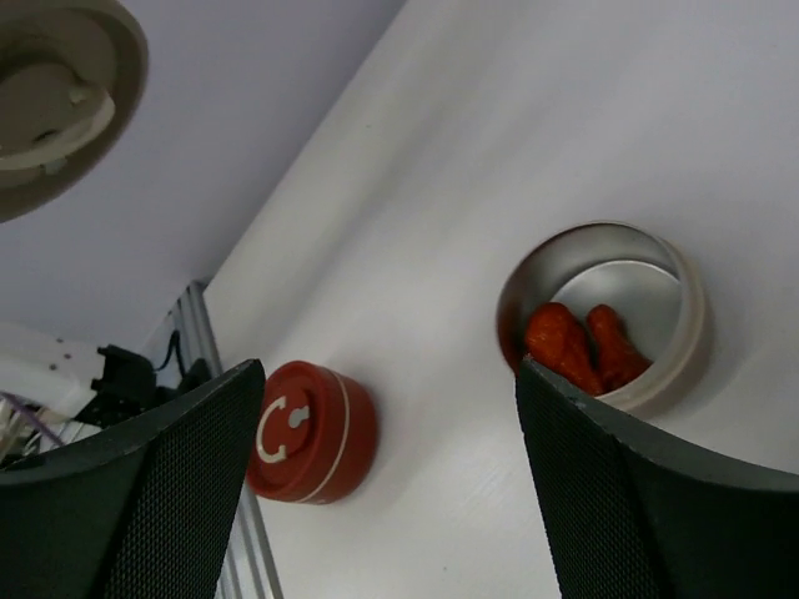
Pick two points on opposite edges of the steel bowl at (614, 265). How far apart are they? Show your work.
Real span: about 12.0 cm
Edges: (511, 276), (710, 347)
Span in pixels = sqrt((710 - 511)^2 + (347 - 276)^2) = 211 px
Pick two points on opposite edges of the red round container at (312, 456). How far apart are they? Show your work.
Real span: about 10.4 cm
Edges: (302, 501), (330, 371)
Span in pixels = sqrt((330 - 302)^2 + (501 - 371)^2) = 133 px
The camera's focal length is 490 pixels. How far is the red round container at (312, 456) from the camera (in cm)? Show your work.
Distance = focal length * real span / span in pixels = 490 * 10.4 / 133 = 38.3 cm
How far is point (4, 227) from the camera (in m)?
0.689
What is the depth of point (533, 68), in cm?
46.8
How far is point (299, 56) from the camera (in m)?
0.730
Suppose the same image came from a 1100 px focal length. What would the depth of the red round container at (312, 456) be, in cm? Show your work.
Distance = focal length * real span / span in pixels = 1100 * 10.4 / 133 = 86.0 cm
